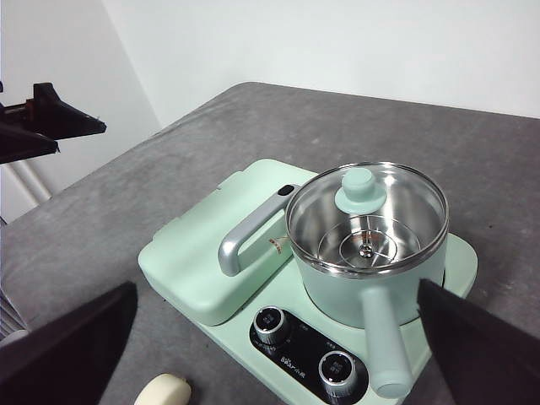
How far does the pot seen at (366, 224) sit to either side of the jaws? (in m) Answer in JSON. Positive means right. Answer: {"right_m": 0.092}
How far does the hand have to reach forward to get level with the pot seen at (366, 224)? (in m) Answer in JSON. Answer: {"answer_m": 0.250}
